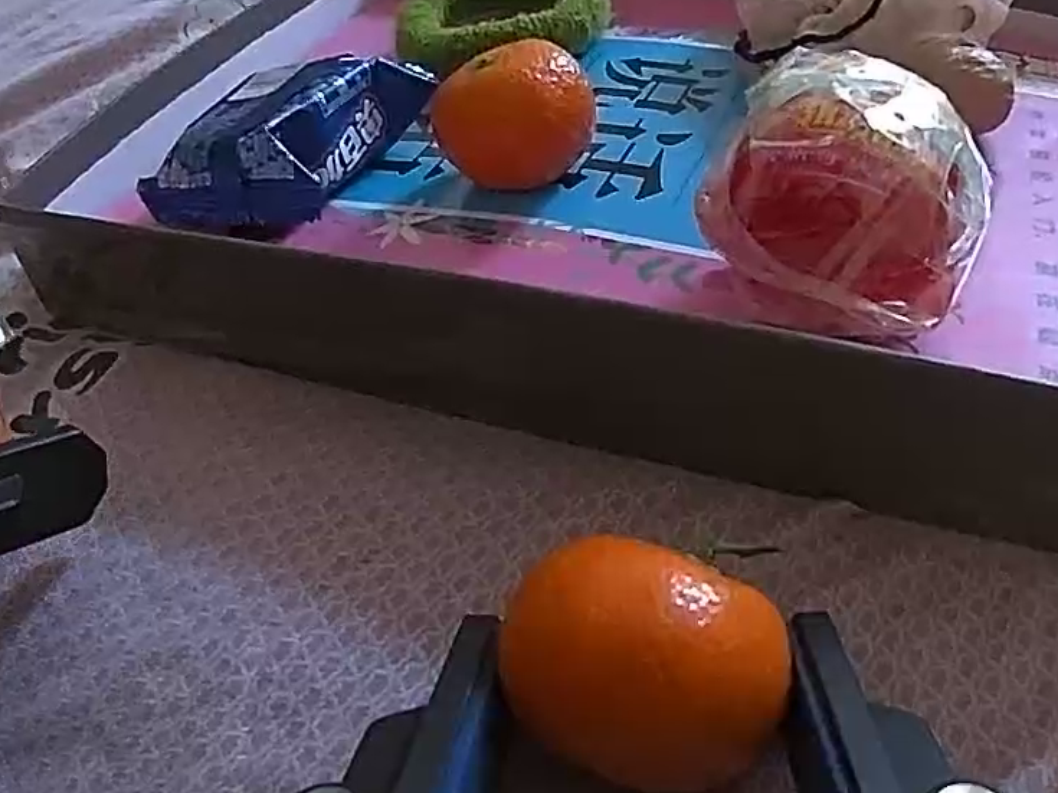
Prompt: Planning a pinch grasp on the loose tangerine at pixel x=645, y=656: how wide is it?
Response: Somewhere near 37 mm.

